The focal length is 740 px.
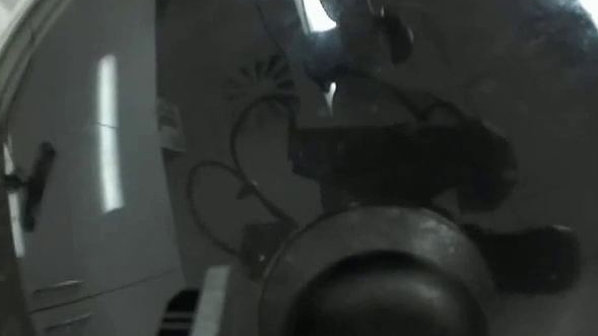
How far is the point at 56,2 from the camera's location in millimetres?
207

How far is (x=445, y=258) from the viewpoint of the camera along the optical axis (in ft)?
0.52

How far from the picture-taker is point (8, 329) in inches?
9.13

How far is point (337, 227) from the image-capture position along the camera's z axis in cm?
16.6

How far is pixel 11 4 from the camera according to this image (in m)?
0.21
